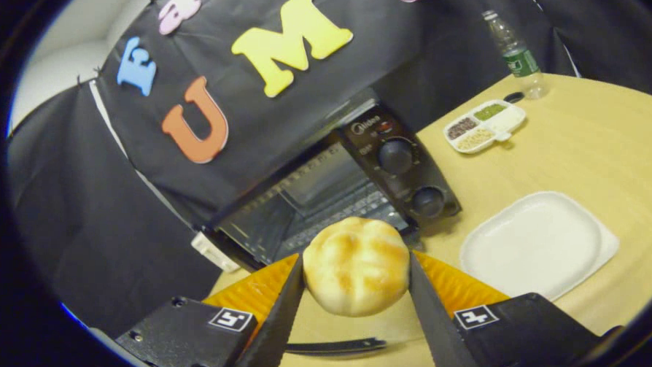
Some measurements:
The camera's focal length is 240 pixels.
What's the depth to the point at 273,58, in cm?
66.0

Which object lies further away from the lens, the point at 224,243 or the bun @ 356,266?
point at 224,243

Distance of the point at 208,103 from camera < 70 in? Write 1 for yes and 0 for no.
1

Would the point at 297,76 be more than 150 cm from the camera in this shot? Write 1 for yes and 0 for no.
0

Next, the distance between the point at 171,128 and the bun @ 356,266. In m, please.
1.017

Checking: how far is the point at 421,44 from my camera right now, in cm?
53.6

